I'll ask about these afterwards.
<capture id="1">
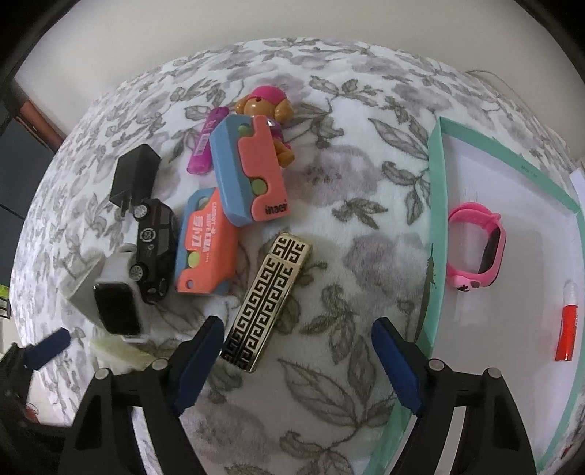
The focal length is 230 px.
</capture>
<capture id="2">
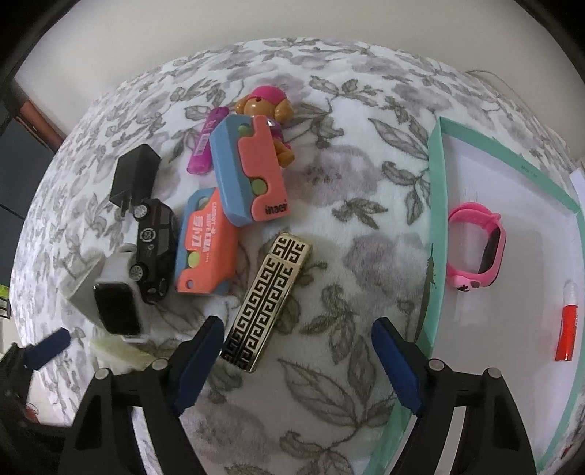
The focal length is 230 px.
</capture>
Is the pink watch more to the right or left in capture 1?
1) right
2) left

1)

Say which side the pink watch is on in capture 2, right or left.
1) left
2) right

2)

